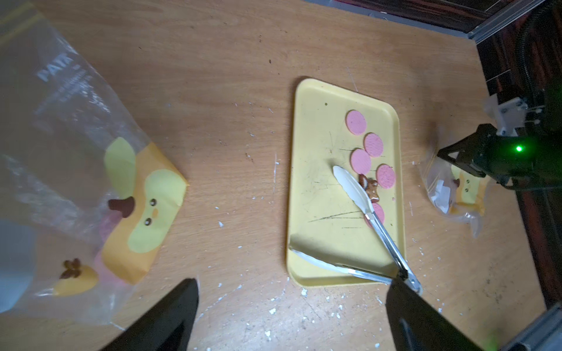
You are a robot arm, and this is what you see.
Say the depth of the surface at x=102, y=156. around 167 mm
Quick check: how far is the surface at x=443, y=294 from the surface at x=205, y=179? around 487 mm
Where along the depth axis is the surface at x=213, y=326, counting from the camera? around 240 mm
distance camera the surface at x=443, y=294 around 387 mm
Range to the surface at x=372, y=137? around 378 mm
For this image, determine the depth of the surface at x=126, y=287. around 196 mm
